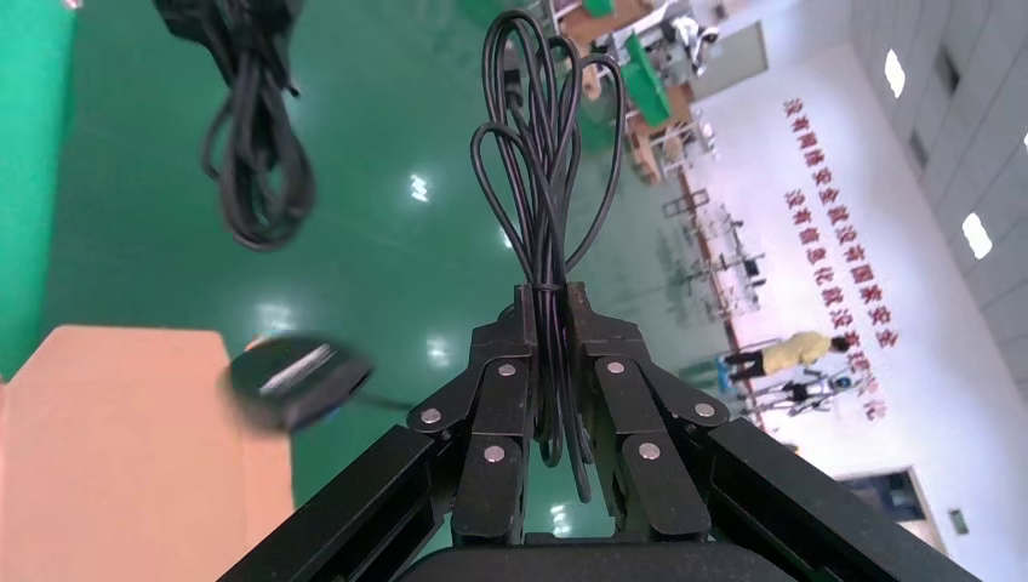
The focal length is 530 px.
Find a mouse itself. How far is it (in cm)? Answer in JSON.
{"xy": [297, 375], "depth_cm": 58.4}
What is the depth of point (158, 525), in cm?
43.4
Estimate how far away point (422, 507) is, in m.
0.09
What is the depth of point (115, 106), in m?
0.57
